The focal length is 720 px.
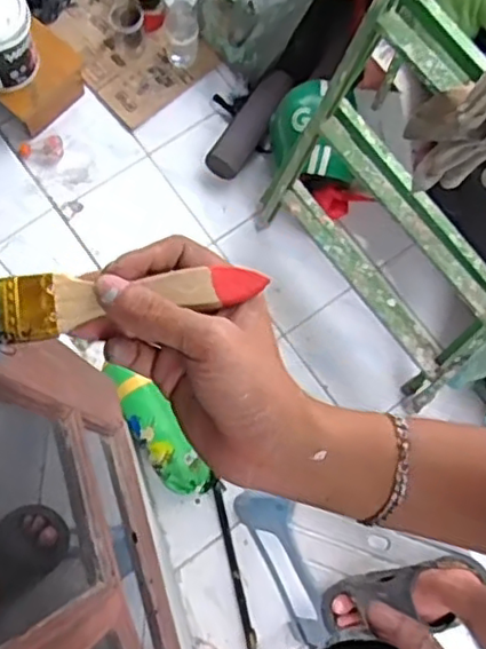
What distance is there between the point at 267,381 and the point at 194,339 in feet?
0.128

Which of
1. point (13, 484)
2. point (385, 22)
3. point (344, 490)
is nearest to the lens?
point (344, 490)

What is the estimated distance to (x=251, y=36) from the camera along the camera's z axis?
6.183ft

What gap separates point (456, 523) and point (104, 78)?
180.4 centimetres

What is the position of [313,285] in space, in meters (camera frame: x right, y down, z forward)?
(0.171, -0.094, 1.768)

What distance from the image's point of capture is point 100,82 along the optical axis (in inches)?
75.38

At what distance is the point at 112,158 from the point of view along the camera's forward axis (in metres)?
1.907

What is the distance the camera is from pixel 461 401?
1725 mm

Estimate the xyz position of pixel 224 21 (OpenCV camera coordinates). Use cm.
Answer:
(-4.8, -77.3, 186.0)

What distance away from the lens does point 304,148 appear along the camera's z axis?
61.01 inches

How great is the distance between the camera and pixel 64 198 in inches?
73.09

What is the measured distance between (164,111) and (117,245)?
0.392 metres

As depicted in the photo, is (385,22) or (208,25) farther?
(208,25)

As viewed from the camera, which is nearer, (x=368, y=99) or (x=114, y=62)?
(x=368, y=99)

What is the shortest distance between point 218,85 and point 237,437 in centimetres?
176.0

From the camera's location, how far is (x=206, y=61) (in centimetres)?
193.9

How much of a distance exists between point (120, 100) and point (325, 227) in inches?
27.31

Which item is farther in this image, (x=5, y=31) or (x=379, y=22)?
(x=5, y=31)

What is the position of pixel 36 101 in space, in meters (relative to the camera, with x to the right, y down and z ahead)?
(-0.528, -0.568, 1.829)

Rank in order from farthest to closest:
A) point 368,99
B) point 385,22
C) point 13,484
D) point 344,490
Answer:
1. point 13,484
2. point 368,99
3. point 385,22
4. point 344,490

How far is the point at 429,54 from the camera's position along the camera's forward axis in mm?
1090

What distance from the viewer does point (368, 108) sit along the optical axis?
1.629 metres

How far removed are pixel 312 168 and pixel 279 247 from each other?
21.1cm
